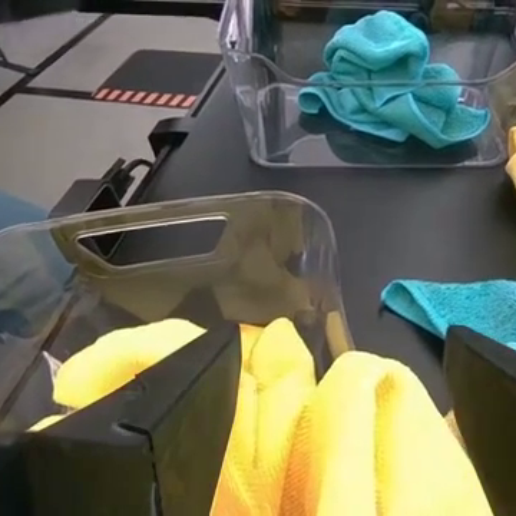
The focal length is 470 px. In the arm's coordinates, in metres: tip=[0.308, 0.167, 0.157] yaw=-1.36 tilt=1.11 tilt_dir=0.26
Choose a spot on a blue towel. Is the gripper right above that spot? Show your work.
Blue towel: at (376, 52)
Going straight down, the gripper lands: below the image
Error right in the image ≈ 0.041 m
Error up in the image ≈ 0.336 m
Image right, in the arm's axes = (cos(yaw), sin(yaw)) = (cos(-1.36), sin(-1.36)) = (0.209, -0.978)
Image up, in the arm's axes = (-sin(yaw), cos(yaw)) = (0.978, 0.209)
Move = error right * image right + error up * image up = 0.041 * (0.209, -0.978) + 0.336 * (0.978, 0.209) = (0.337, 0.030) m
New position = tip + move = (0.308, 0.167) + (0.337, 0.030) = (0.645, 0.197) m
Distance to move = sqrt(0.337^2 + 0.030^2) = 0.338 m
Lined up (within 0.02 m)? 0.338 >= 0.02, so no
